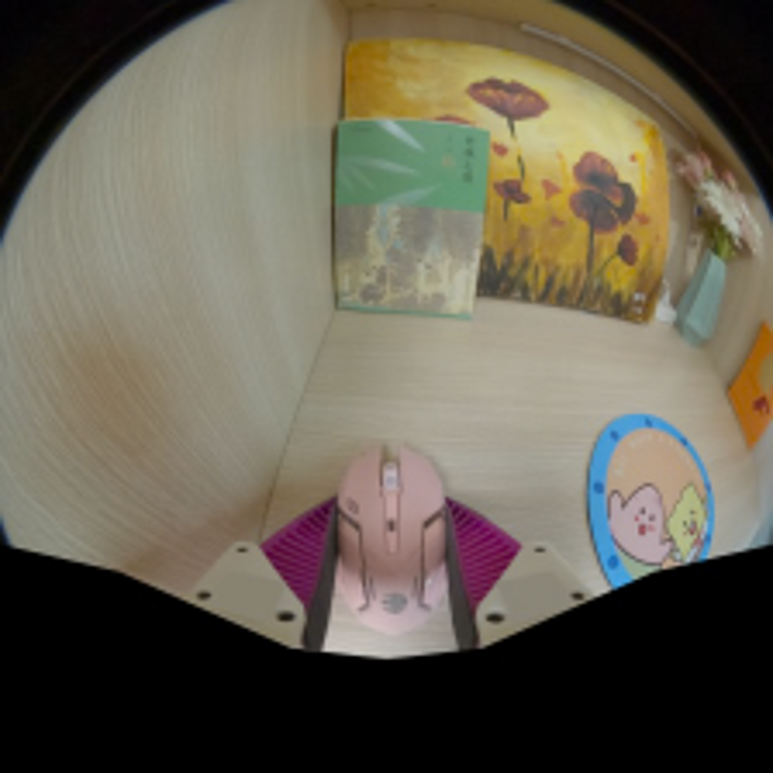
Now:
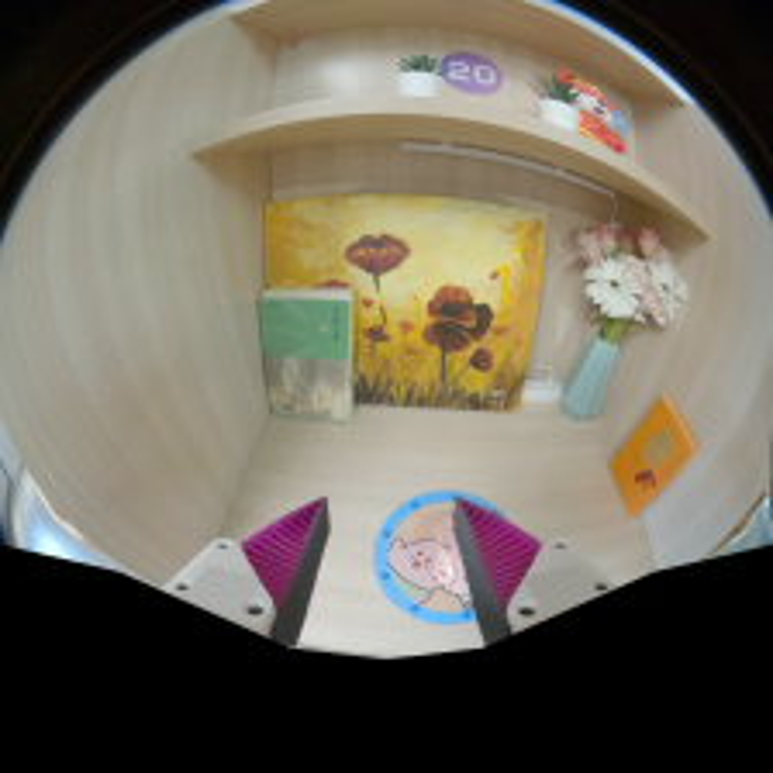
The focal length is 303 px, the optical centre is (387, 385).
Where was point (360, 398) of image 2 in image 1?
[482, 285]
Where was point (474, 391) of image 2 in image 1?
[618, 290]
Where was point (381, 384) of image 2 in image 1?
[514, 265]
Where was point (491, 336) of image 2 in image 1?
[636, 223]
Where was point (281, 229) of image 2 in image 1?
[371, 62]
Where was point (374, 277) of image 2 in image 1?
[508, 121]
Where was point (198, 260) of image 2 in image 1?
[286, 21]
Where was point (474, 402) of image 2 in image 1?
[616, 304]
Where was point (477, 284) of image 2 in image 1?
[620, 162]
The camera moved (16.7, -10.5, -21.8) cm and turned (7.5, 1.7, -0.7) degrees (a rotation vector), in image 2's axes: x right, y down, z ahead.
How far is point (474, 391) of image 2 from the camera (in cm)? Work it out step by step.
In image 1: (618, 290)
Lens distortion: too large to triangulate
Depth ≈ 57.6 cm
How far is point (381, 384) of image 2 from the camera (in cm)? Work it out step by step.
In image 1: (514, 265)
Lens distortion: too large to triangulate
Depth ≈ 58.7 cm
